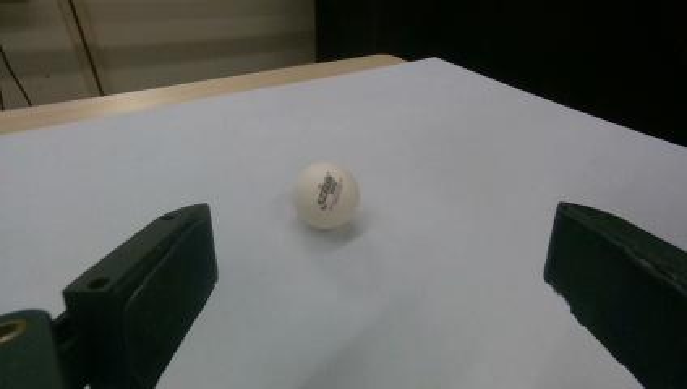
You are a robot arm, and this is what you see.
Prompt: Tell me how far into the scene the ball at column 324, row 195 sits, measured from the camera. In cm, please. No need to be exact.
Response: 19 centimeters

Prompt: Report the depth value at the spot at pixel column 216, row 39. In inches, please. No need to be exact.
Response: 55 inches

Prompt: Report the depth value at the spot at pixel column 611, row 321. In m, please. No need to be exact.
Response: 0.07 meters

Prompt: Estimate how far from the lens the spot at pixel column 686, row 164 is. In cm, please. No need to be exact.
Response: 34 centimeters

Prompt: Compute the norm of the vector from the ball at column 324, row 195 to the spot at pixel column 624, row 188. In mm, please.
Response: 264 millimeters

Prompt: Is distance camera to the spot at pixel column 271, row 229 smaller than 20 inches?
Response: yes

